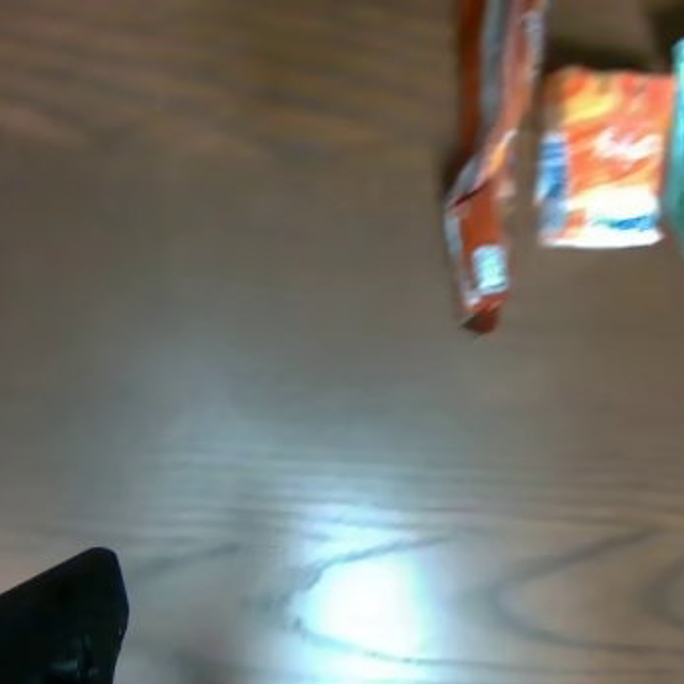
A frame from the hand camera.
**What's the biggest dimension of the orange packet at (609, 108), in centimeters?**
Maybe 7 centimetres.

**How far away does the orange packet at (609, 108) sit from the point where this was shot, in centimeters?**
That's 27 centimetres.

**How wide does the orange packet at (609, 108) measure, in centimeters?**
Somewhere near 5 centimetres.

